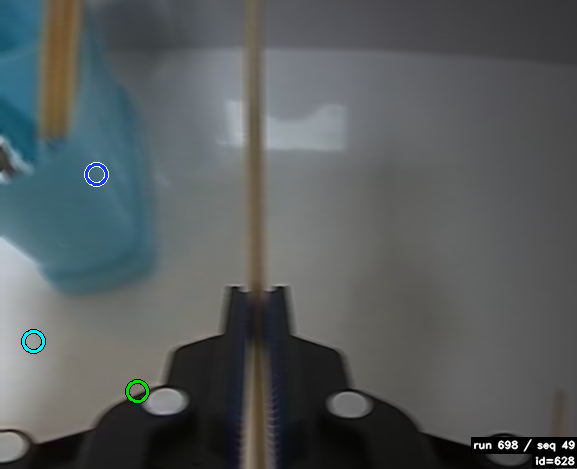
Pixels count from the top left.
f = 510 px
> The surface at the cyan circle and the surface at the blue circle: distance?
Approximately 13.8 centimeters.
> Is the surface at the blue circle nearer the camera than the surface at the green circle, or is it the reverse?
Should be the surface at the blue circle.
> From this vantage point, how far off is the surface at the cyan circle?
29.2 centimeters from the camera.
